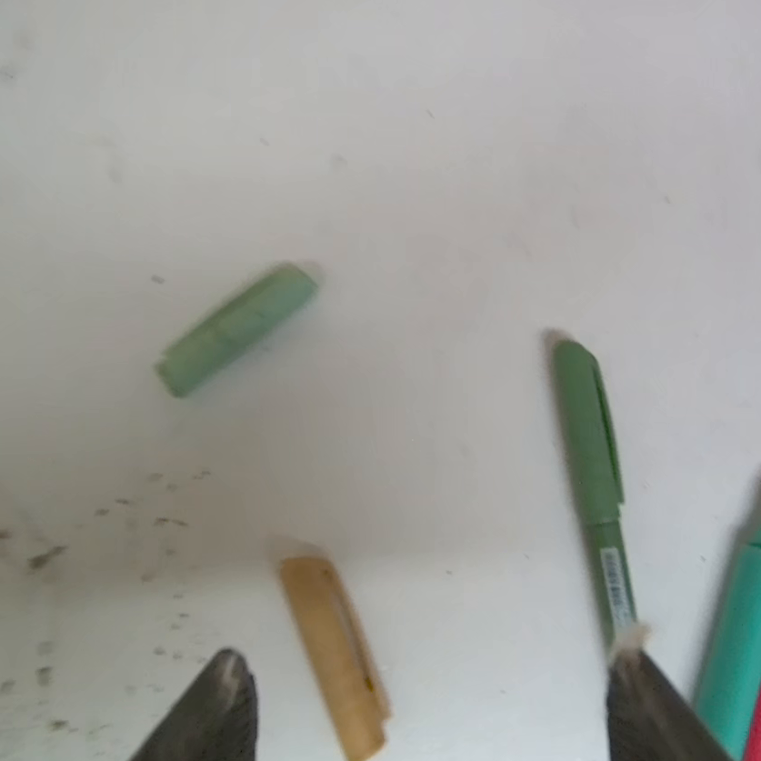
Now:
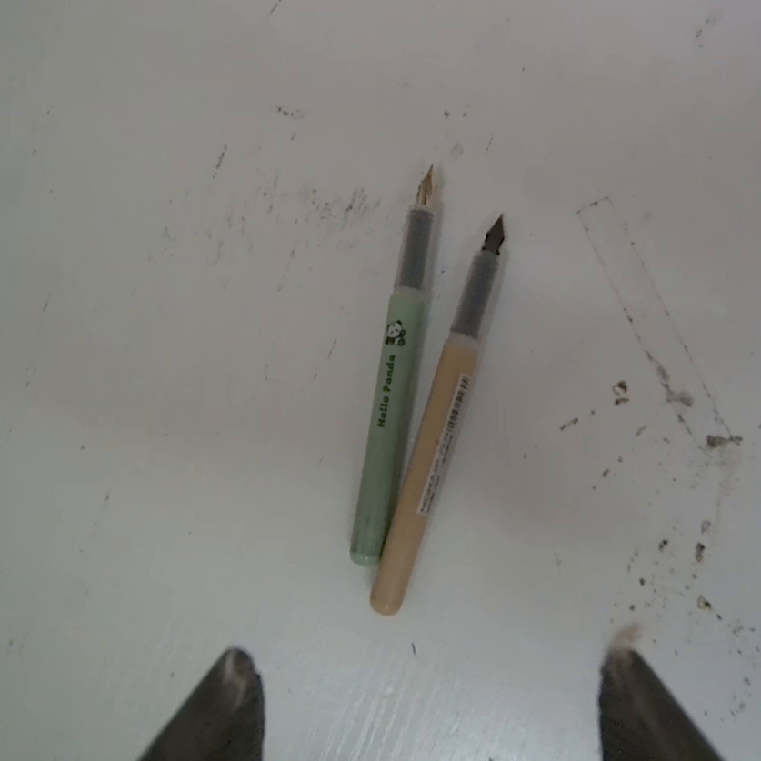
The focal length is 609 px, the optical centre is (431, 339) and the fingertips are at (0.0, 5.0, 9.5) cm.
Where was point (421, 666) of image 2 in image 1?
out of view
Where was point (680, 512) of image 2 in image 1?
[17, 646]
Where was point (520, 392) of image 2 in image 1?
out of view
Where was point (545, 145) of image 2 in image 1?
out of view
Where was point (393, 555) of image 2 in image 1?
out of view
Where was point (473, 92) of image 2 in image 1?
out of view
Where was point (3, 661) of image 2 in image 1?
out of view
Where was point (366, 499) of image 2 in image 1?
out of view
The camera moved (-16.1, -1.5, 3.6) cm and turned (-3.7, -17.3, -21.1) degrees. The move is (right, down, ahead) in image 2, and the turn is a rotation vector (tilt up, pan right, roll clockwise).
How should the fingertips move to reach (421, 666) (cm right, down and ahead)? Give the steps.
In image 1: out of view, so can't triangulate
Depth ≈ 18.6 cm
Right of the camera ≈ -0.3 cm
Down from the camera ≈ 9.4 cm
Offset = (right, down, depth) - fingertips = (-0.3, 9.4, 18.6) - (0.0, 5.0, 9.5) = (-0.3, 4.4, 9.1) cm
Would the fingertips close on that exact spot? no
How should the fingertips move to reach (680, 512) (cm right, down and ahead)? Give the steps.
In image 1: (17, 646)
Lens distortion: small
Without the rotation = (17, 646) rotated by (3.7, 17.3, 21.1) degrees = (190, 448)
Shift in x = 190 - 680 = -490 px
Pixels from centre = 190 - 431 = -241 px
Depth = (focal length * move right - pixels from centre * move ahead) / shift = (609 * (-16.1) - (-241) * 3.6) / (-490) = (-9804.9 - (-867.6)) / (-490) = -8937.3 / (-490) = 18.2 cm
Right of the camera ≈ 7.4 cm
Down from the camera ≈ 4.8 cm
Offset = (right, down, depth) - fingertips = (7.4, 4.8, 18.2) - (0.0, 5.0, 9.5) = (7.4, -0.2, 8.7) cm
Would the fingertips close on that exact spot? no
